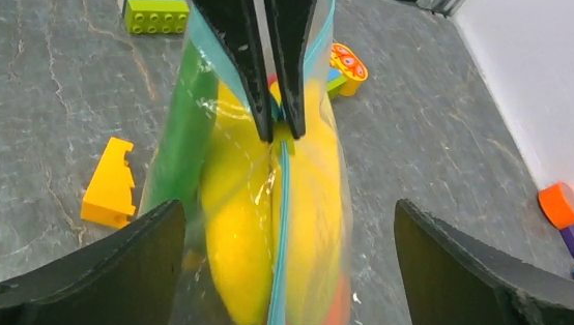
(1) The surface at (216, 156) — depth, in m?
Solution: 0.186 m.
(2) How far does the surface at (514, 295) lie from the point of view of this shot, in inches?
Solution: 2.8 in.
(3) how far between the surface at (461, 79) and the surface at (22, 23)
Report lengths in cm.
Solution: 60.9 cm.
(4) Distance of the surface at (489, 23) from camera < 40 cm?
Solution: No.
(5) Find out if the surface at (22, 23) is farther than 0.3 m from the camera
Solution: Yes.
